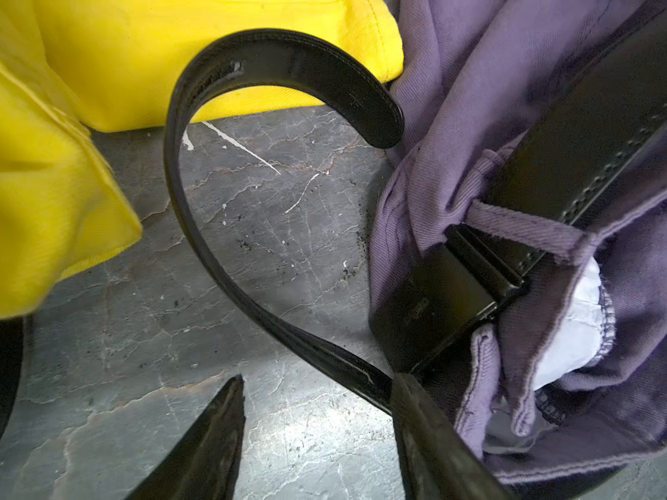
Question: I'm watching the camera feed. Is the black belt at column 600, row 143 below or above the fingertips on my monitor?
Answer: Above

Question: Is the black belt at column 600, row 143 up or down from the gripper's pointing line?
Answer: up

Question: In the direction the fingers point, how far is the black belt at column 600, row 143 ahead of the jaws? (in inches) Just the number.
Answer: 2.1

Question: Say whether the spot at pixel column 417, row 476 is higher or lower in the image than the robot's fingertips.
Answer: Lower

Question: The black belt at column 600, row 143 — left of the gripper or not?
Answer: No

